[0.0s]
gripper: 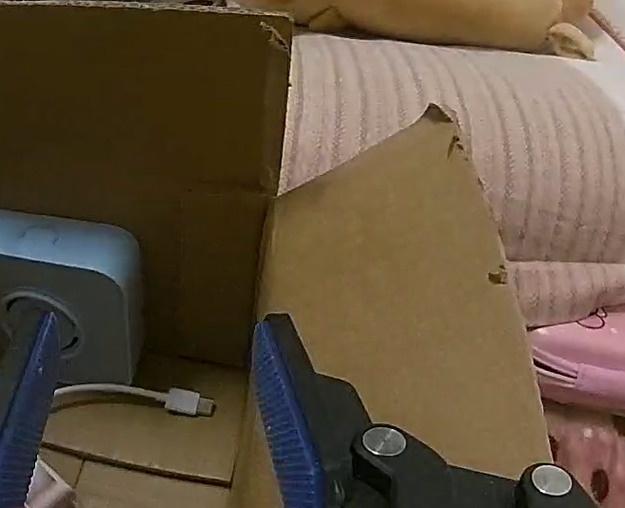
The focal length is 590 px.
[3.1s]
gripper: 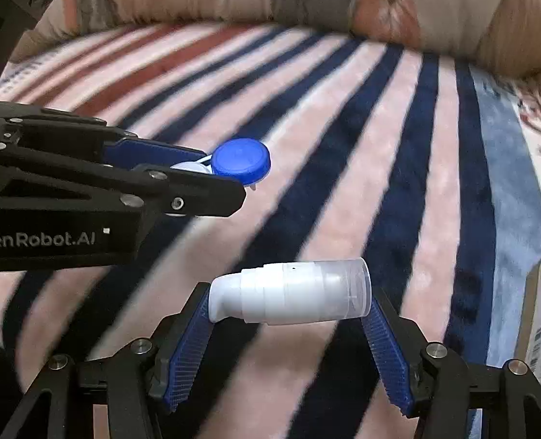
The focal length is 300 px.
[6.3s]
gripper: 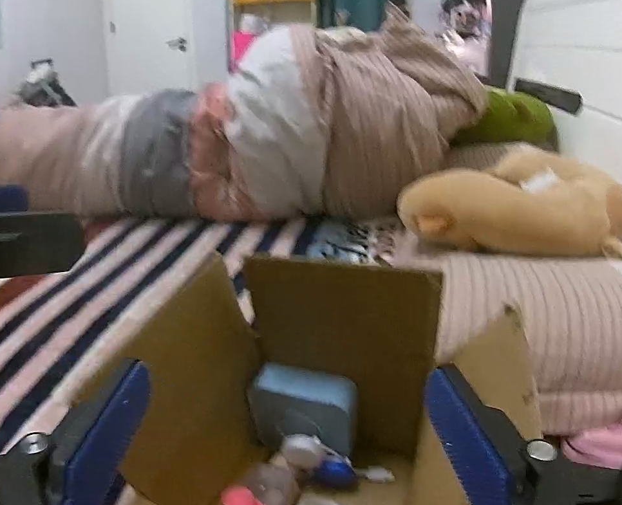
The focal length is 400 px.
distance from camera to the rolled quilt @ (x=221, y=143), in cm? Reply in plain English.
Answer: The z-distance from the camera to the rolled quilt @ (x=221, y=143) is 67.1 cm.
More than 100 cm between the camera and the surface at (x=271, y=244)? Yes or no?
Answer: No.
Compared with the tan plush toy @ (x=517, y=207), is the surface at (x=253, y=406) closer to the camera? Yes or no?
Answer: Yes.
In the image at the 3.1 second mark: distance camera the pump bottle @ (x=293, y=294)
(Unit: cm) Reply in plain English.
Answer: The camera depth at the pump bottle @ (x=293, y=294) is 10.2 cm.
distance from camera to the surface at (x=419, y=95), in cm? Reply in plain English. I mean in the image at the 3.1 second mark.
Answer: Looking through the camera, the surface at (x=419, y=95) is about 31.0 cm away.
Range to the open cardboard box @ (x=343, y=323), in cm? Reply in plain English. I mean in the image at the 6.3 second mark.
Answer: The distance from the camera to the open cardboard box @ (x=343, y=323) is 25.4 cm.
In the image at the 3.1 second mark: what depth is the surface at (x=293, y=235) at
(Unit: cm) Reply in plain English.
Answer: Seen from the camera, the surface at (x=293, y=235) lies at a depth of 18.2 cm.
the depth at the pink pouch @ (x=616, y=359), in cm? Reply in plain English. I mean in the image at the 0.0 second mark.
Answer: Measured from the camera, the pink pouch @ (x=616, y=359) is 28.4 cm away.
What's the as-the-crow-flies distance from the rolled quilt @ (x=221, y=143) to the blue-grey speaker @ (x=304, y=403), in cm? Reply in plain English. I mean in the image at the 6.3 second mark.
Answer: The rolled quilt @ (x=221, y=143) and the blue-grey speaker @ (x=304, y=403) are 52.9 cm apart.
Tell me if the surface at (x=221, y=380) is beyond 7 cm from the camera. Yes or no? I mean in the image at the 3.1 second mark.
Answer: Yes.
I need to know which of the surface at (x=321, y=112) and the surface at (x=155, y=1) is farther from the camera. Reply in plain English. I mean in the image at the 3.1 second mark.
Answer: Of the surface at (x=321, y=112) and the surface at (x=155, y=1), the one sitting further away is the surface at (x=155, y=1).
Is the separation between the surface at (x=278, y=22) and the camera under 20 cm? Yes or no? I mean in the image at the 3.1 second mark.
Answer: No.
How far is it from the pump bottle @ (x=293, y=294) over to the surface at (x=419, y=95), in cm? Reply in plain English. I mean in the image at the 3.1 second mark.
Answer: The segment joining the pump bottle @ (x=293, y=294) and the surface at (x=419, y=95) has a length of 32.5 cm.
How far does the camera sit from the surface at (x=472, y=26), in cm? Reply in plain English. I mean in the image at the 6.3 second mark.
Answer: The estimated depth of the surface at (x=472, y=26) from the camera is 171.2 cm.
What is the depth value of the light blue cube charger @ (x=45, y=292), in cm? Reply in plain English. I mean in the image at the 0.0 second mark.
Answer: As far as I can tell, the light blue cube charger @ (x=45, y=292) is 21.4 cm from the camera.
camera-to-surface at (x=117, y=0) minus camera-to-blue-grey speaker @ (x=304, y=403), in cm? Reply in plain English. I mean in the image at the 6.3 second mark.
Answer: Measured from the camera, the surface at (x=117, y=0) sits behind the blue-grey speaker @ (x=304, y=403) by 240.7 cm.
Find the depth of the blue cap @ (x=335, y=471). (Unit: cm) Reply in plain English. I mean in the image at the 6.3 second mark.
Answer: The picture puts the blue cap @ (x=335, y=471) at a depth of 25.6 cm.
